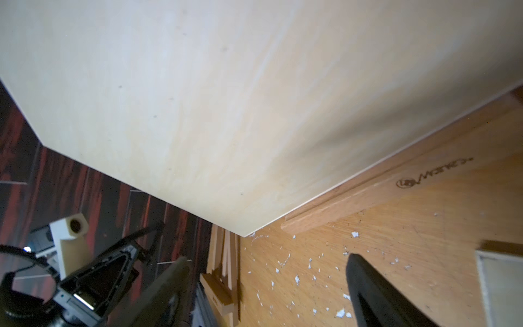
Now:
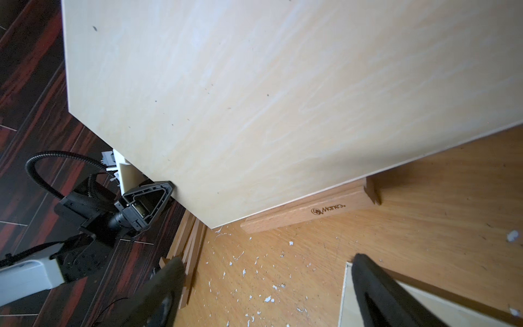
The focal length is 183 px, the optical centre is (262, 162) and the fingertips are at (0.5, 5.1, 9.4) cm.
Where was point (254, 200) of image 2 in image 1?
[293, 190]
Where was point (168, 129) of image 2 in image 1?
[152, 125]
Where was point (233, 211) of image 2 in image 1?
[266, 211]
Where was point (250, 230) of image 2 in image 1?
[296, 230]
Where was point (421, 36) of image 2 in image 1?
out of view
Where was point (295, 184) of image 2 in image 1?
[354, 150]
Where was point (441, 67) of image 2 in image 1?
out of view
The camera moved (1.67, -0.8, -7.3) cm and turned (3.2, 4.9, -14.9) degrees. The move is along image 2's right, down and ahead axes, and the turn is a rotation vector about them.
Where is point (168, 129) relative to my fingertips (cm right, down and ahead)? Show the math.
Match in image 1: (152, 125)
Lens distortion: small
With the camera's turn undone = (152, 125) rotated by (-3.2, -4.9, 14.9) degrees = (144, 104)
Shift in y = 104 - 129 = -25 px
Pixels from centre = 104 - 162 = -58 px
Depth = (focal length * move down - pixels from centre * move ahead) / shift = (183 * (-0.8) - (-58) * (-7.3)) / (-25) = (-146.4 - 423.4) / (-25) = -569.8 / (-25) = 22.8 cm
Right of the camera ≈ -11.7 cm
Down from the camera ≈ -3.8 cm
From the fingertips = (right, down, depth) - fingertips = (-11.7, -3.8, 22.8) - (0.5, 5.1, 9.4) = (-12.2, -8.9, 13.4) cm
Would closing now pinch that exact spot? no
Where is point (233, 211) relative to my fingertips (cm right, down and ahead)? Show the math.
Match in image 1: (266, 211)
Lens distortion: small
With the camera's turn undone = (266, 211) rotated by (-3.2, -4.9, 14.9) degrees = (236, 220)
Shift in y = 220 - 211 = 9 px, too small to triangulate
Depth ≈ 30.5 cm
Right of the camera ≈ -4.8 cm
Down from the camera ≈ 7.5 cm
From the fingertips = (right, down, depth) - fingertips = (-4.8, 7.5, 30.5) - (0.5, 5.1, 9.4) = (-5.3, 2.4, 21.1) cm
Would closing now pinch that exact spot? no
